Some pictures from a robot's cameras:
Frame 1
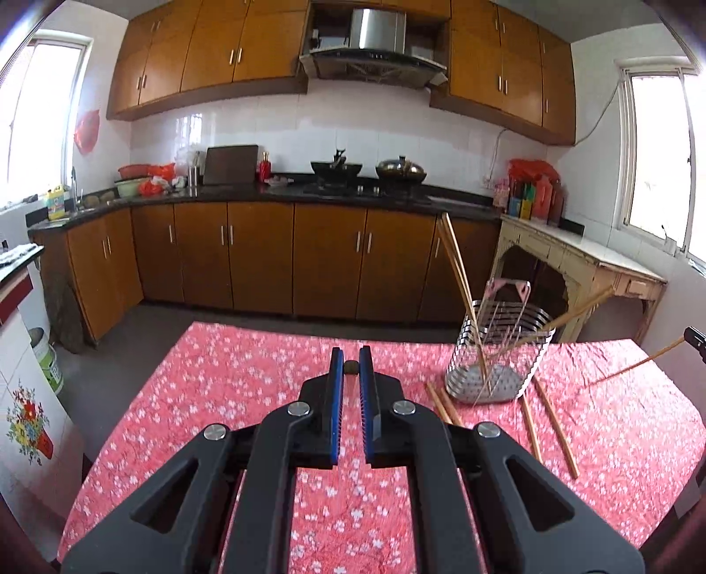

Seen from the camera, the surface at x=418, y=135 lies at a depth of 166.6 centimeters.
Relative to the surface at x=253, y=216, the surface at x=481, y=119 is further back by 25.3 centimeters.
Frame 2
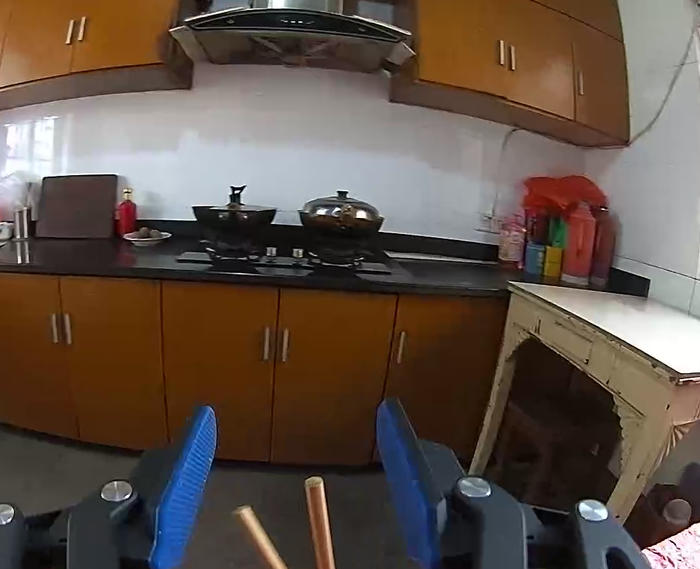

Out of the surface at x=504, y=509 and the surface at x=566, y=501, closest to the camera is the surface at x=504, y=509.
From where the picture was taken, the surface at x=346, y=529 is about 113.2 centimeters away.
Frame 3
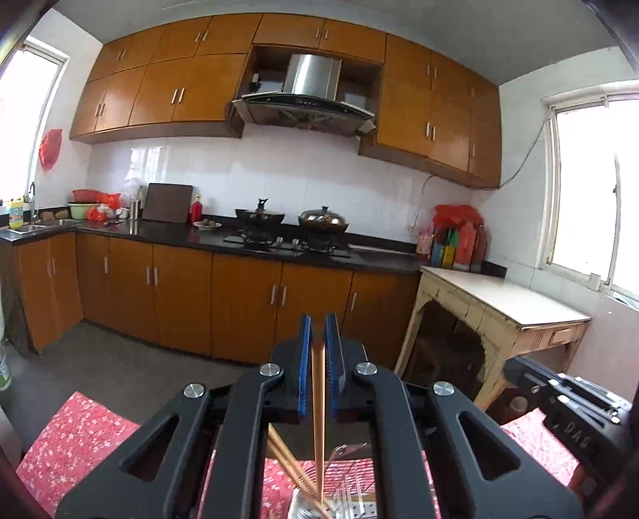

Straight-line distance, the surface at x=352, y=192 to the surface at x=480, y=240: 104.6 centimeters.
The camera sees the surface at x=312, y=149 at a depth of 166.1 centimeters.
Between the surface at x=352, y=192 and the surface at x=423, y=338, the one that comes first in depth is the surface at x=423, y=338.
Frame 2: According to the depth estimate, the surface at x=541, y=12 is 135.1 centimeters from the camera.
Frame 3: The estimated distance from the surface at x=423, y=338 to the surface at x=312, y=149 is 144.0 centimeters.
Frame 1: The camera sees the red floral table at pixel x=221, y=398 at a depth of 30.7 centimeters.
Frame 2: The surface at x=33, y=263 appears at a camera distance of 110.9 centimeters.
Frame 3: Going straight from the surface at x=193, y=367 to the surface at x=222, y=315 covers 39.2 centimeters.
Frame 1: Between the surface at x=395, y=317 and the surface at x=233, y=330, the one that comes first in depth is the surface at x=233, y=330.
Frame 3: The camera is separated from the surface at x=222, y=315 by 126.5 centimeters.
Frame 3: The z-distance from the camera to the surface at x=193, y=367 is 122.7 centimeters.
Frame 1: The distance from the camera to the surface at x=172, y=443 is 22.3 centimeters.
